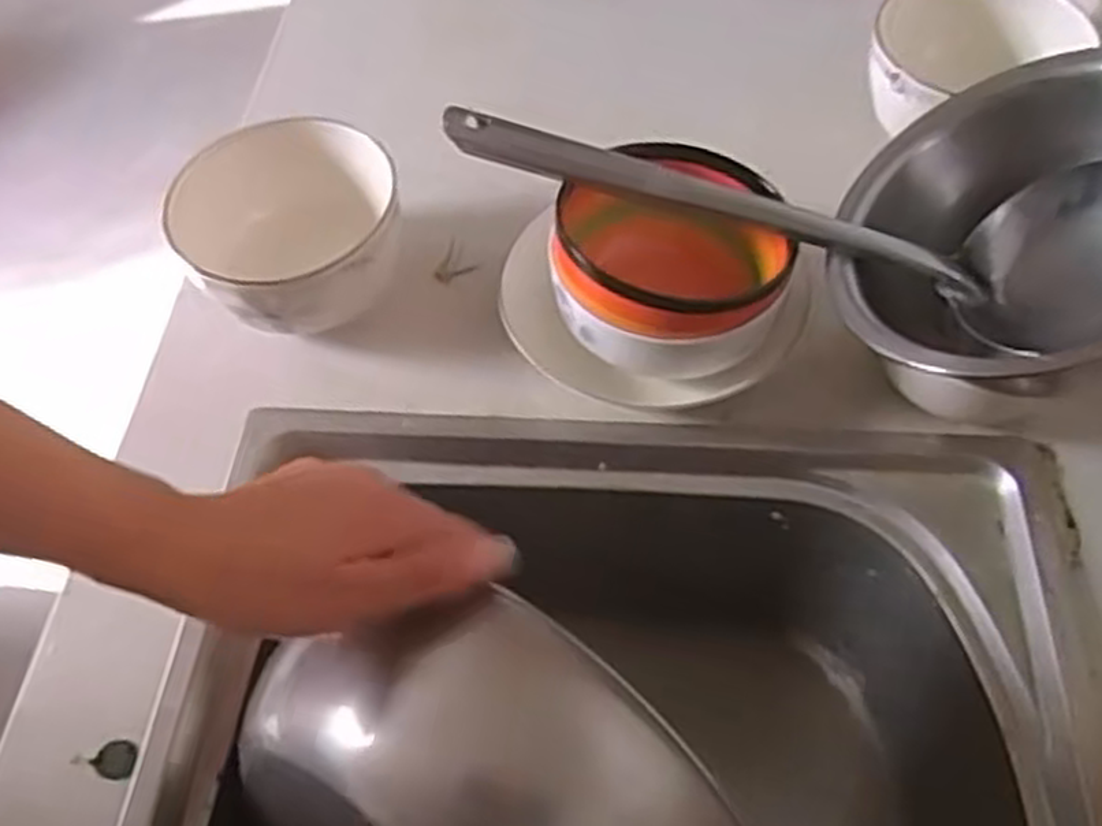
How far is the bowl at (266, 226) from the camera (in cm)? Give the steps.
Edges: (160, 222), (399, 222)
Real size ≈ 13.9 cm
Size in pixels = 399 - 160 = 239 px
Focal length ≈ 1000 px
Depth = focal length × real size / size in pixels = 1000 × 13.9 / 239 = 58.2 cm
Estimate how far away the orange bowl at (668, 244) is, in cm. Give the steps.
Edges: (553, 252), (798, 252)
Real size ≈ 12.9 cm
Size in pixels = 798 - 553 = 245 px
Depth = focal length × real size / size in pixels = 1000 × 12.9 / 245 = 52.7 cm
